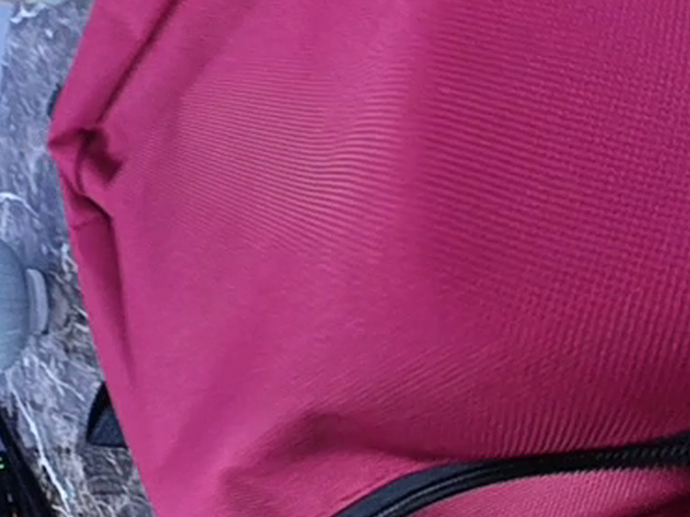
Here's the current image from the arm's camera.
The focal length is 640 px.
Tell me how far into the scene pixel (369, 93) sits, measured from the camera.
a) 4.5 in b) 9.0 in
a
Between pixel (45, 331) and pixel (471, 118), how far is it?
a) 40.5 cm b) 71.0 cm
a
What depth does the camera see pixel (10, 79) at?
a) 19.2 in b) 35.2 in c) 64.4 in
a
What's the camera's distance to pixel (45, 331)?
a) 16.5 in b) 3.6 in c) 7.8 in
a
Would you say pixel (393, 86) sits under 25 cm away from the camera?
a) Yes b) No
a
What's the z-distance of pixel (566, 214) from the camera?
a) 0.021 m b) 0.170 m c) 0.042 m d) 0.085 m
d
